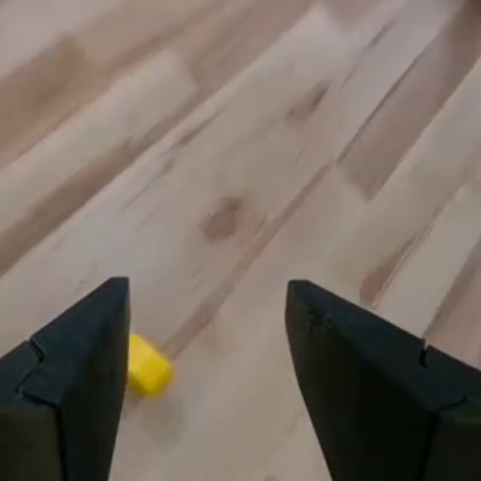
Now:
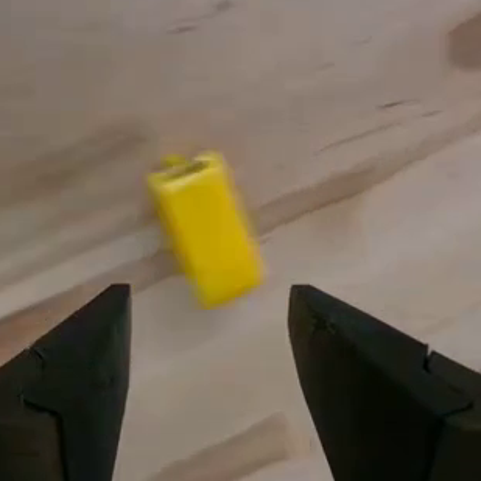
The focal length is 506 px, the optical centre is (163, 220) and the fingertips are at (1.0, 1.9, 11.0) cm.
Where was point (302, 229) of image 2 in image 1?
[194, 349]
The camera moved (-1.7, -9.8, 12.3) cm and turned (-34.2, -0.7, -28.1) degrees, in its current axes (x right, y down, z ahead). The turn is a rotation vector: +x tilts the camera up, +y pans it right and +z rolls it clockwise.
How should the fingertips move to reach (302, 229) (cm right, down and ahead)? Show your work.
Same point in image 1: (194, 349)
Lens distortion: small
Corrected for the turn = (194, 349) rotated by (34.2, 0.7, 28.1) degrees = (211, 51)
Parallax in y = 51 - 229 = -178 px
Pixels from centre = 51 - 220 = -169 px
Depth = (focal length × move down - pixels from centre × move ahead) / parallax = (506 × (-9.8) - (-169) × 12.3) / (-178) = (-4958.8 - (-2078.7)) / (-178) = -2880.1 / (-178) = 16.2 cm
Right of the camera = (x - centre x) × depth / focal length = (302 - 163) × 16.2 / 506 = 4.5 cm
Down from the camera = (y - centre y) × depth / focal length = (229 - 220) × 16.2 / 506 = 0.3 cm
Offset = (right, down, depth) - fingertips = (4.5, 0.3, 16.2) - (1.0, 1.9, 11.0) = (3.5, -1.6, 5.2) cm
Between the fingers? no
